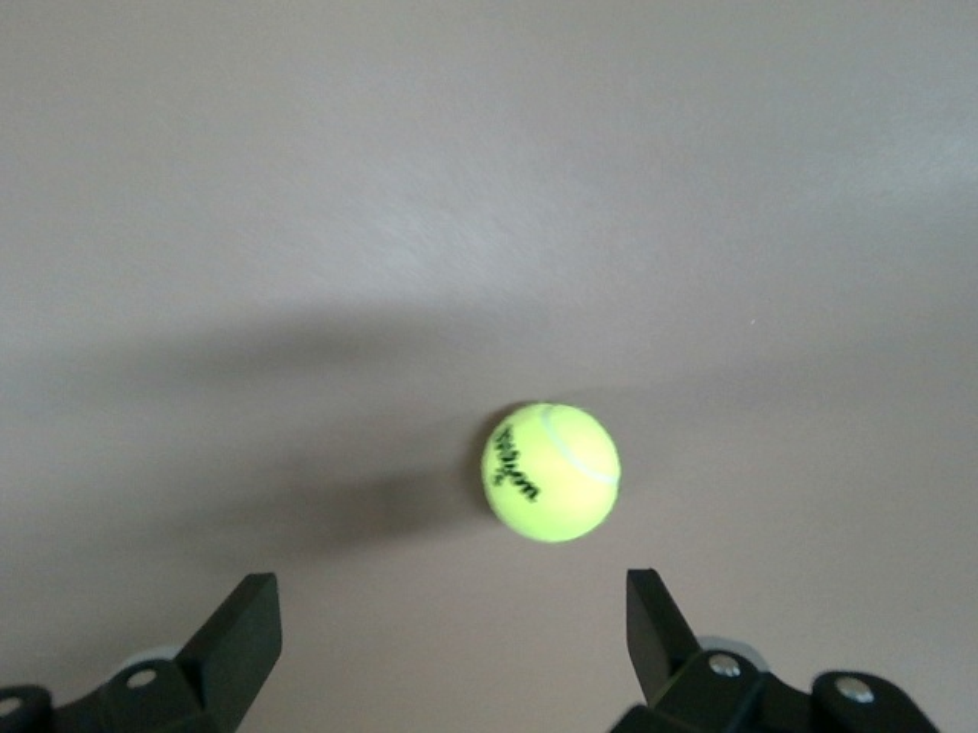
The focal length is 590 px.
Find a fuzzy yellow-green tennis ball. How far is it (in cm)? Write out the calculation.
Position in the image: (552, 469)
Edge pixels: (550, 403), (550, 541)
Size in the image = 541 - 403 = 138 px
Real size ≈ 6.7 cm
Depth = focal length × real size / size in the image = 590 × 6.7 / 138 = 28.6 cm
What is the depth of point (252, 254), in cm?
29.5
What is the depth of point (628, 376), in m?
0.336
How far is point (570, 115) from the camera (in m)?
0.313
